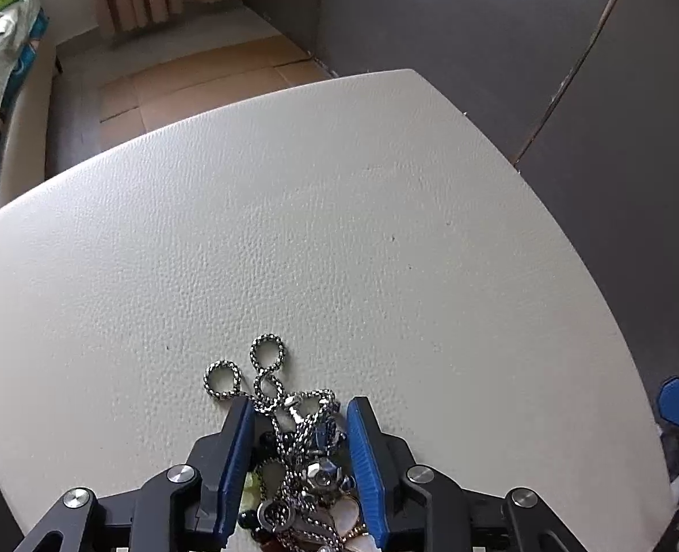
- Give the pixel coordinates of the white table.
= (x=239, y=262)
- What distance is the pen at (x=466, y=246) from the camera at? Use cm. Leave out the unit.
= No pen in view.
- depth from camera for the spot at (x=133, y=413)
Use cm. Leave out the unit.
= 10.9
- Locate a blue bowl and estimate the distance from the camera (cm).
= Not in this picture.
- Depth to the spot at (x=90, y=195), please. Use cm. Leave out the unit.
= 15.0
